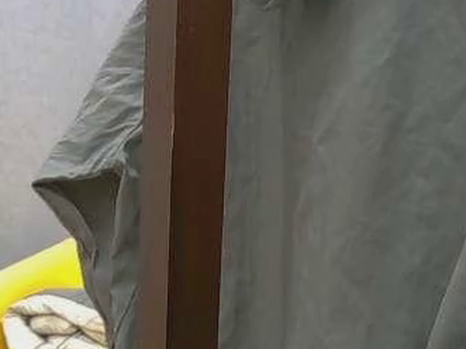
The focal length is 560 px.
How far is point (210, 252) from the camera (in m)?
0.321
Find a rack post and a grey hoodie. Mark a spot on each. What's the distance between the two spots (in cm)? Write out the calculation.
Rack post: pixel (186, 128), depth ≈ 30.2 cm
Grey hoodie: pixel (430, 142), depth ≈ 25.5 cm
Offset in the image plane ≈ 12.2 cm
Depth offset = 30.2 − 25.5 = 4.7 cm
Straight-line distance = √(offset in the image plane² + depth offset²) = √(12.2² + 4.7²) = 13.1 cm
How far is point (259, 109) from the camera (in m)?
0.349
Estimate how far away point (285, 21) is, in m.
0.327
